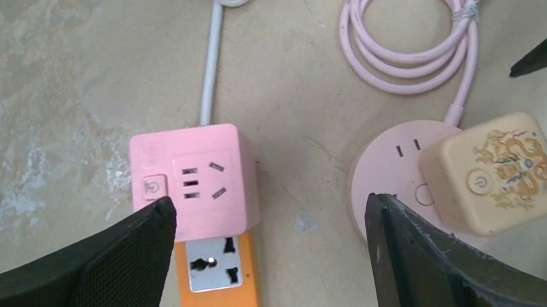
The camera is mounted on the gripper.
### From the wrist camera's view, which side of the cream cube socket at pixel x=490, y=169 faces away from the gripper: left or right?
right

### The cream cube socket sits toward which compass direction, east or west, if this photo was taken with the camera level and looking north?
east

